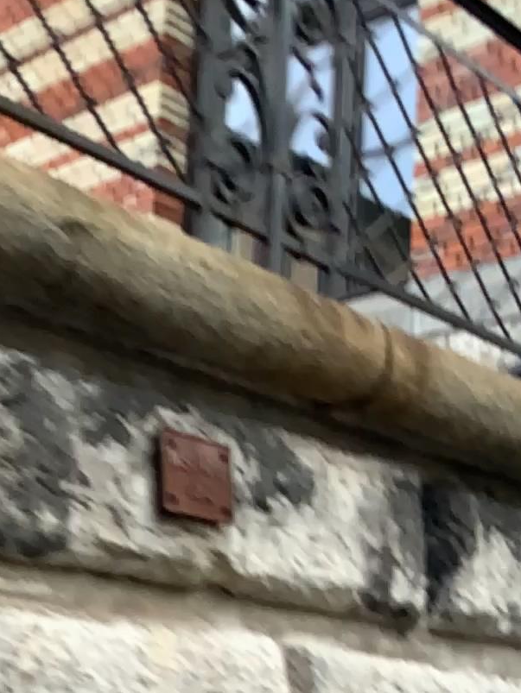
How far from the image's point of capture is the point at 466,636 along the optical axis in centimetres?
309

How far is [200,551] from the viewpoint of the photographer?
2.38m

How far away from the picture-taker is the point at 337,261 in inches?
121

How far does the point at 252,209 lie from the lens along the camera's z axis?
284 cm

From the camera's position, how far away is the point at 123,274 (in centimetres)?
223

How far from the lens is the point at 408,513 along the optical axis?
298 cm

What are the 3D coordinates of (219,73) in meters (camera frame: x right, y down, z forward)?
(-0.08, -0.54, 2.84)

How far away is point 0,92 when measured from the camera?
236 cm

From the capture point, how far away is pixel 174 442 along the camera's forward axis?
2.40m

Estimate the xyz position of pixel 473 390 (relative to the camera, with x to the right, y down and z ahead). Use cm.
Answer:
(46, 10, 305)

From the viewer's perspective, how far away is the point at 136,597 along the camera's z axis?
2.32 m

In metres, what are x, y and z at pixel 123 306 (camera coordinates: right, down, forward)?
(-0.23, -0.07, 2.27)
